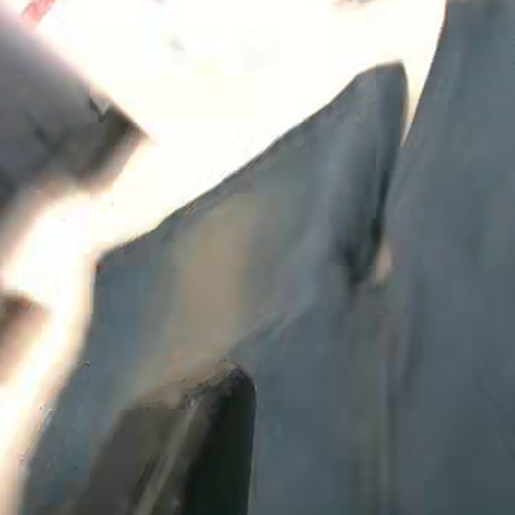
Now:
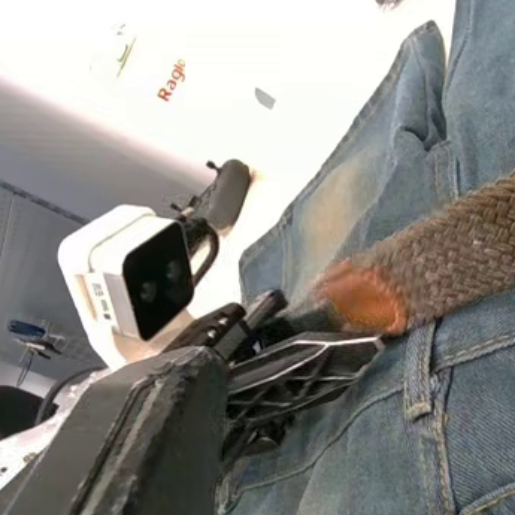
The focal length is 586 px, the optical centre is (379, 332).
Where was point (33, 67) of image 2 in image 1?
out of view
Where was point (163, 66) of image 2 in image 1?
out of view
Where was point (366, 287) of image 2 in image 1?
moved
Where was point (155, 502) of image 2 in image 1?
on the gripper
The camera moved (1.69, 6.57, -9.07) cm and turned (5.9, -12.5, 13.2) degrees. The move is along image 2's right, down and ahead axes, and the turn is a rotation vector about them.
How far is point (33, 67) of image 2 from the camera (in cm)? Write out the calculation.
Same point in image 1: out of view, so can't triangulate
Depth by eye ≈ 79.6 cm
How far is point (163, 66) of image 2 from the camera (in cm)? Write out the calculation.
Same point in image 1: out of view, so can't triangulate
Depth by eye ≈ 73.6 cm
